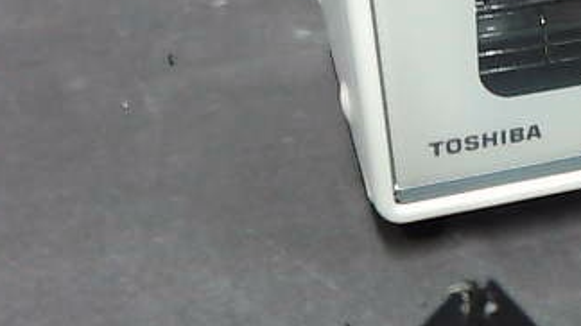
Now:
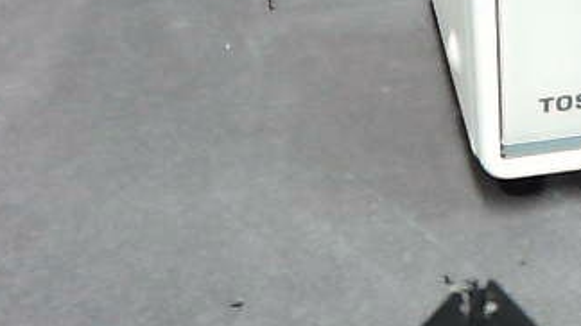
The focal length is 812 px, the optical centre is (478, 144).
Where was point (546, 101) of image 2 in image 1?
[435, 145]
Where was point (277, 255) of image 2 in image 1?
[175, 315]
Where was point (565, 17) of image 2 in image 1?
[447, 63]
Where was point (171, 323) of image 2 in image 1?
out of view
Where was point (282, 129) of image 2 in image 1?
[182, 186]
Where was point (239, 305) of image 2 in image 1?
out of view
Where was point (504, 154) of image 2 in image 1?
[399, 199]
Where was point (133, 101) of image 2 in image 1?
[26, 166]
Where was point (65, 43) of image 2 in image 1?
out of view
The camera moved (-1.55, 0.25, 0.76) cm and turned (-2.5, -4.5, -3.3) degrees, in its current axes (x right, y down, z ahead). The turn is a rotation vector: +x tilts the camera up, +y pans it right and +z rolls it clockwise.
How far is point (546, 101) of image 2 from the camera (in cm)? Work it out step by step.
In image 1: (435, 145)
Lens distortion: small
With the camera's turn undone = (435, 145) rotated by (2.5, 4.5, 3.3) degrees = (500, 109)
Disparity in x = 500 − 546 = -46 px
Pixels from centre = 500 − 478 = 22 px
Depth = (focal length × move right − pixels from centre × move ahead) / disparity = (812 × (-1.55) − 22 × 0.76) / (-46) = (-1258.6 − 16.72) / (-46) = -1275.32 / (-46) = 27.7 cm
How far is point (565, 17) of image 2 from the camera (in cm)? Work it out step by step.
In image 1: (447, 63)
Lens distortion: small
With the camera's turn undone = (447, 63) rotated by (2.5, 4.5, 3.3) degrees = (517, 27)
Disparity in x = 517 − 565 = -48 px
Pixels from centre = 517 − 478 = 39 px
Depth = (focal length × move right − pixels from centre × move ahead) / disparity = (812 × (-1.55) − 39 × 0.76) / (-48) = (-1258.6 − 29.64) / (-48) = -1288.24 / (-48) = 26.8 cm
